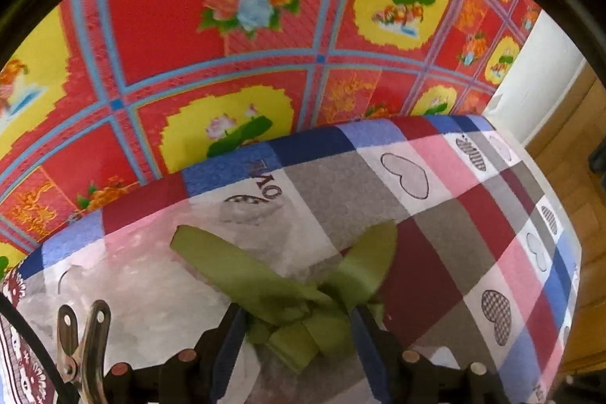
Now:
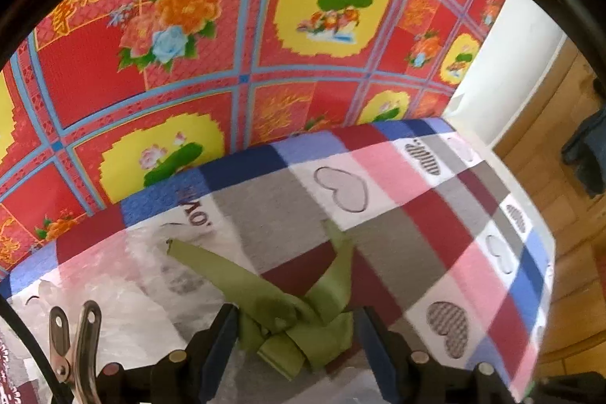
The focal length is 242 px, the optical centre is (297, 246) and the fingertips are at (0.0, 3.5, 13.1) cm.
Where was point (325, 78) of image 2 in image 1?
[389, 68]
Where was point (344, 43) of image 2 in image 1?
[409, 36]
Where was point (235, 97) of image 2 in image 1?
[309, 76]
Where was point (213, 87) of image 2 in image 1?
[291, 63]
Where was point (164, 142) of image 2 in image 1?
[234, 112]
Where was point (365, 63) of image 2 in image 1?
[424, 58]
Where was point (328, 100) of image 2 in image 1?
[389, 89]
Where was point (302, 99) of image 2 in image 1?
[368, 85]
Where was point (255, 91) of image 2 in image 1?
[328, 72]
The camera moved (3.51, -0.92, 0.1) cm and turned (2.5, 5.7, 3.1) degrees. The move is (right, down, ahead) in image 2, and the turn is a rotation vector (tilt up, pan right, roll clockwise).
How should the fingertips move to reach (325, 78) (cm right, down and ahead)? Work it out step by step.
In image 1: (389, 68)
Lens distortion: too large to triangulate
Depth by eye ~ 18.4 cm
Right of the camera ~ 2.6 cm
Down from the camera ~ -15.6 cm
Offset = (right, down, depth) - fingertips = (2.6, -15.6, 18.4) - (0.0, 3.5, 13.1) = (2.6, -19.1, 5.3) cm
Between the fingers? no
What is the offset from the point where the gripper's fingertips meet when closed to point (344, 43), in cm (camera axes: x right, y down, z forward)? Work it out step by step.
In image 1: (409, 36)
Lens distortion: too large to triangulate
Depth by eye ~ 15.3 cm
Right of the camera ~ 4.2 cm
Down from the camera ~ -17.9 cm
Offset = (right, down, depth) - fingertips = (4.2, -17.9, 15.3) - (0.0, 3.5, 13.1) = (4.2, -21.4, 2.2) cm
Between the fingers? no
